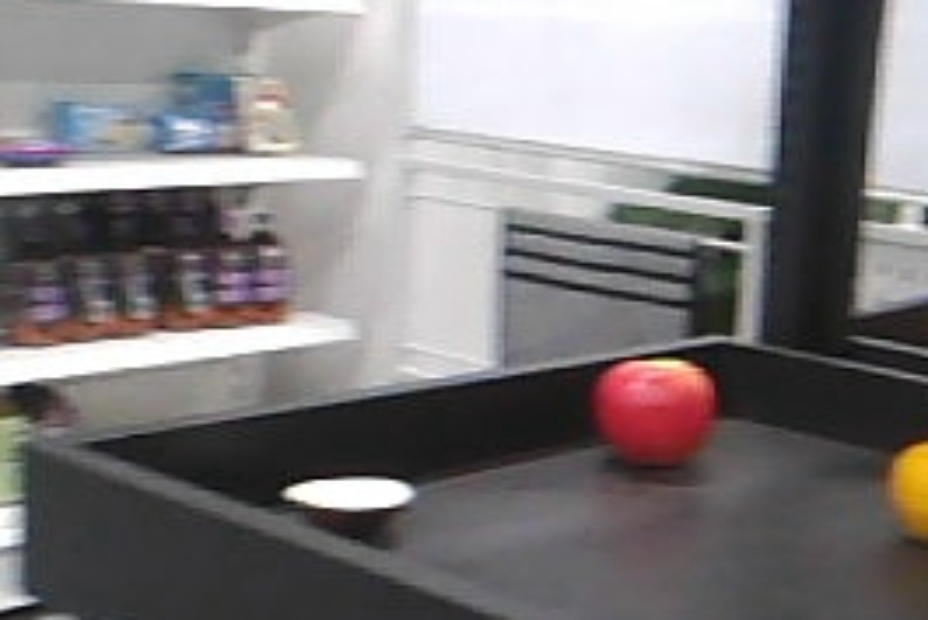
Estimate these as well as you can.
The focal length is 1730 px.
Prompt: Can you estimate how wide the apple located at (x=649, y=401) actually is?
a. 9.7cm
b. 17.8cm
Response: a

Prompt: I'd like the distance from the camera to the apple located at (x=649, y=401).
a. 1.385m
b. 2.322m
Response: a

